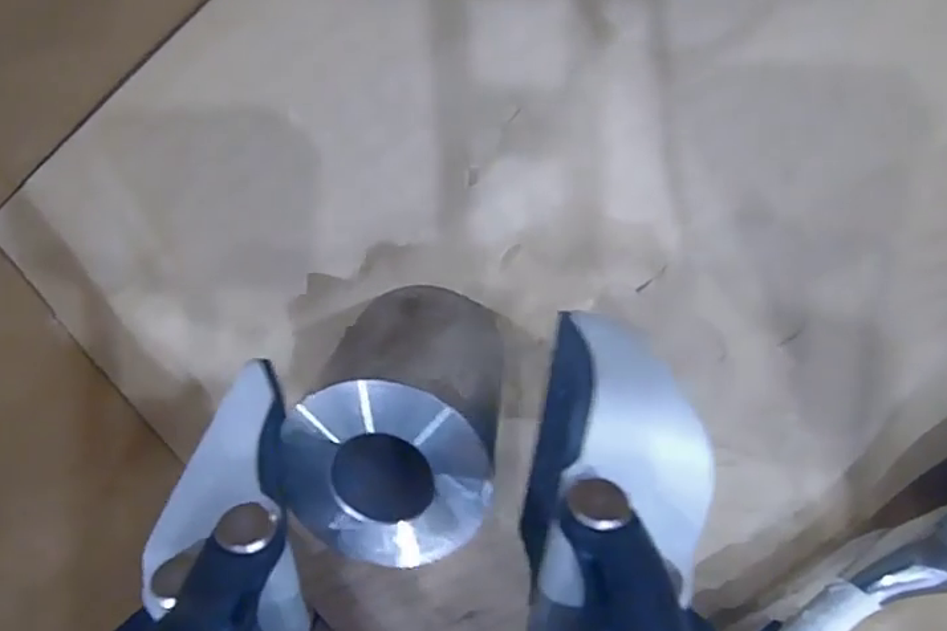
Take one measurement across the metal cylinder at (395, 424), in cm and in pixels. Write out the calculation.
Physical size ≈ 3.6 cm
Endpoints: (289, 415), (497, 434)
Apparent size = √((497 − 289)² + (434 − 415)²) = 209 px
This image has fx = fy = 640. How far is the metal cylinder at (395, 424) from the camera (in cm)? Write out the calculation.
Depth = focal length × physical size / apparent size = 640 × 3.6 / 209 = 11.0 cm
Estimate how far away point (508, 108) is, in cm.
13.5
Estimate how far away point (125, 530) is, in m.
0.17
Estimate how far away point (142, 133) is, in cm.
14.8
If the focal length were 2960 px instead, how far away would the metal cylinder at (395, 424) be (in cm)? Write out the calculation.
Depth = focal length × physical size / apparent size = 2960 × 3.6 / 209 = 51.0 cm
